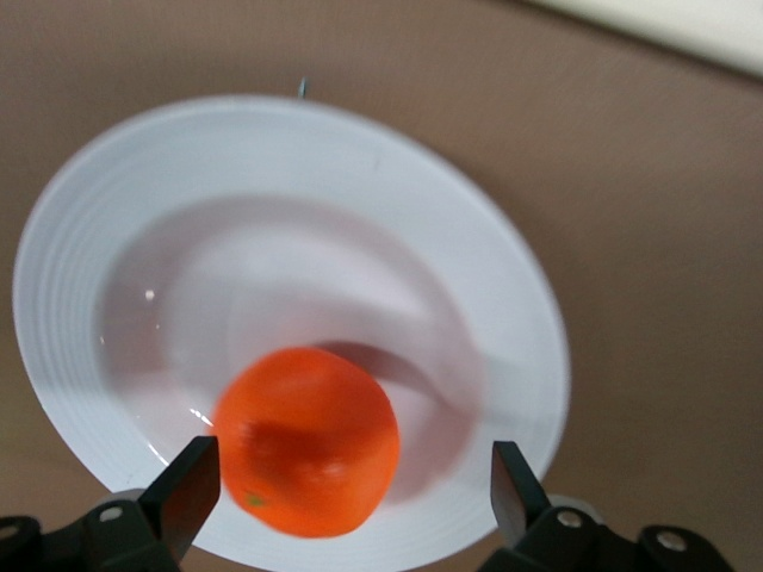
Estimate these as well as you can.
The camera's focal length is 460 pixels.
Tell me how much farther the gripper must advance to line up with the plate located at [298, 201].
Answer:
8 mm from the fingertips.
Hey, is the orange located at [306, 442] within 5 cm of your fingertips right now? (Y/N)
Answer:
Y.
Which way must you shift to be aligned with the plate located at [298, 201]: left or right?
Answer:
Going by the photo, left.
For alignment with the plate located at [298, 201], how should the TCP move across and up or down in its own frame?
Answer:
Shift 20 mm left and 93 mm up.
